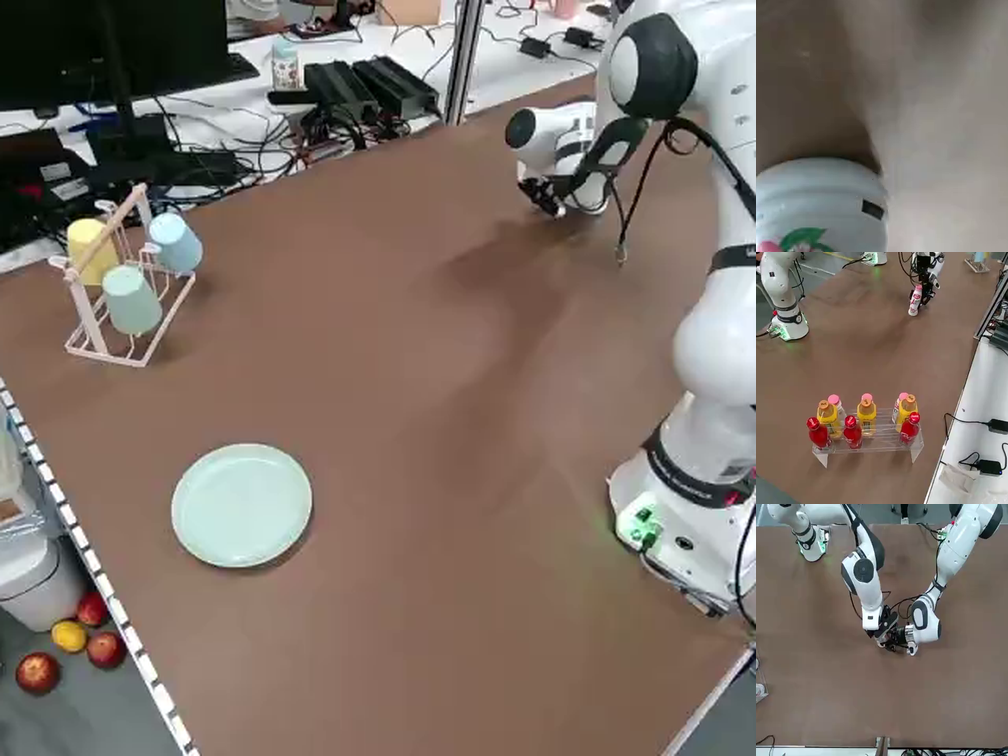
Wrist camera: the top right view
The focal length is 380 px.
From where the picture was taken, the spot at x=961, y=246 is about 296mm away.
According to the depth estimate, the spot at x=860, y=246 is 131mm from the camera.
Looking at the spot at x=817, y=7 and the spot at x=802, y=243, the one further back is the spot at x=802, y=243.
